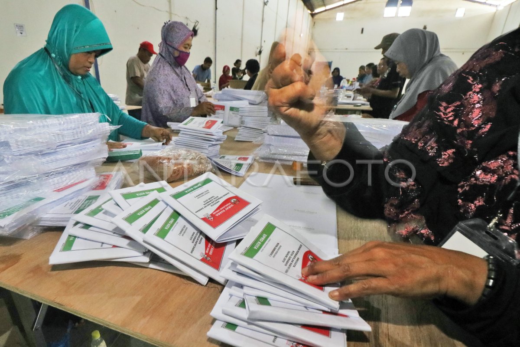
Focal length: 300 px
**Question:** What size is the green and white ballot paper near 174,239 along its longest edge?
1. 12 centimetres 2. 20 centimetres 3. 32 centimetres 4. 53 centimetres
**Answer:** 2

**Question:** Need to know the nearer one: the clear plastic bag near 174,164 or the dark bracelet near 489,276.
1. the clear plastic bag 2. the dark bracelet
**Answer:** 2

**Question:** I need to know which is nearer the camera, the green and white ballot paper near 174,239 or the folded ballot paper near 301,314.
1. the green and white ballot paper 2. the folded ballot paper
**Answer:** 2

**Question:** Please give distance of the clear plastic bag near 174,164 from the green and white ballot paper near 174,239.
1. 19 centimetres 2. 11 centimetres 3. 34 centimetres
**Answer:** 3

